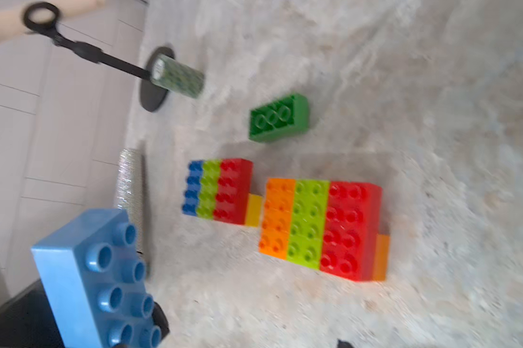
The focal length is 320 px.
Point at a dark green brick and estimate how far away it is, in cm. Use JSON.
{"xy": [278, 118], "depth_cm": 33.5}
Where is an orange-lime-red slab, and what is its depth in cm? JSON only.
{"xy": [320, 229], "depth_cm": 25.3}
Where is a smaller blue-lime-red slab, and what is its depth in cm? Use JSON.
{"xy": [219, 191], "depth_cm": 35.9}
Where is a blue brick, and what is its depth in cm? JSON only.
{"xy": [100, 286], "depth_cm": 13.0}
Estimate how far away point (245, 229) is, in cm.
37.7
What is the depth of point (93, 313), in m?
0.128
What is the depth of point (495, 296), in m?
0.193
